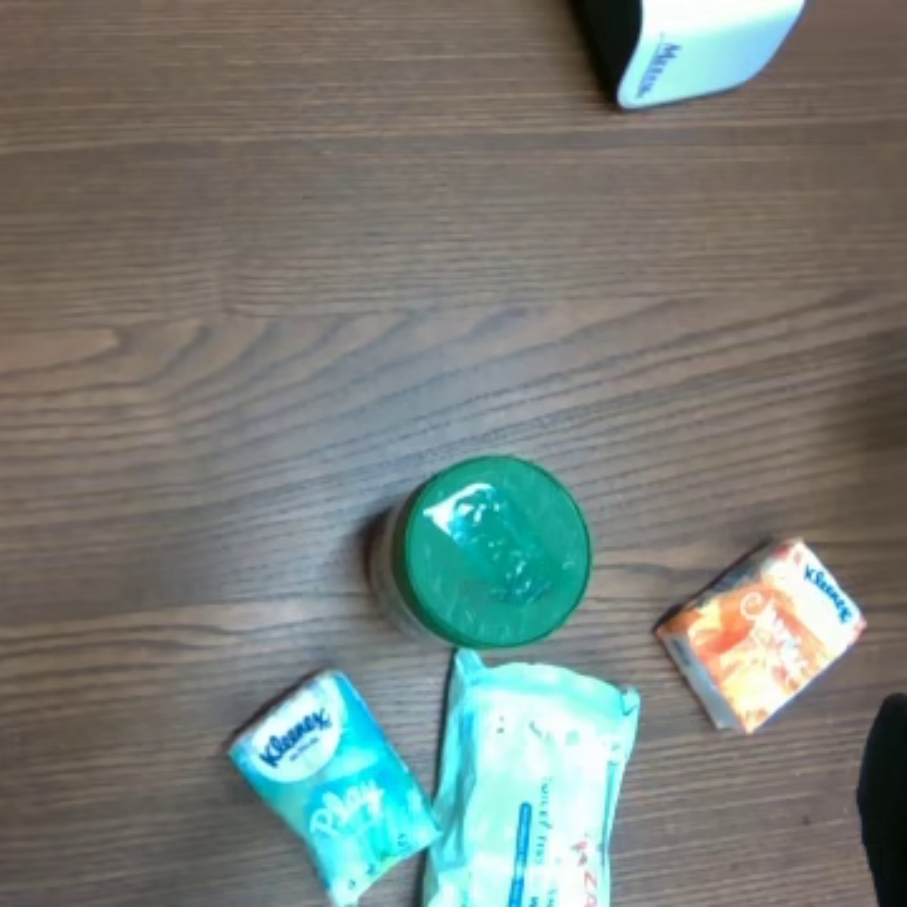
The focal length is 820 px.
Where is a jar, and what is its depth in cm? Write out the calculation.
Location: (479, 550)
Edges: (481, 459), (481, 648)
Span in the image = 648 - 459 = 189 px
True span ≈ 6.2 cm
Depth = focal length · true span / span in the image = 820 · 6.2 / 189 = 26.9 cm
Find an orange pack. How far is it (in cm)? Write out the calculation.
Location: (772, 626)
Edges: (693, 686), (835, 580)
Span in the image = √((835 - 693)² + (686 - 580)²) = 177 px
True span ≈ 7.8 cm
Depth = focal length · true span / span in the image = 820 · 7.8 / 177 = 36.1 cm
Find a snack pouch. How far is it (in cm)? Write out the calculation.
Location: (542, 721)
Edges: (441, 777), (613, 803)
Span in the image = √((613 - 441)² + (803 - 777)²) = 174 px
True span ≈ 6.7 cm
Depth = focal length · true span / span in the image = 820 · 6.7 / 174 = 31.6 cm
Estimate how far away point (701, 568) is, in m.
0.373
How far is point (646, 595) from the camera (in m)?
0.367
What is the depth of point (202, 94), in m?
0.383
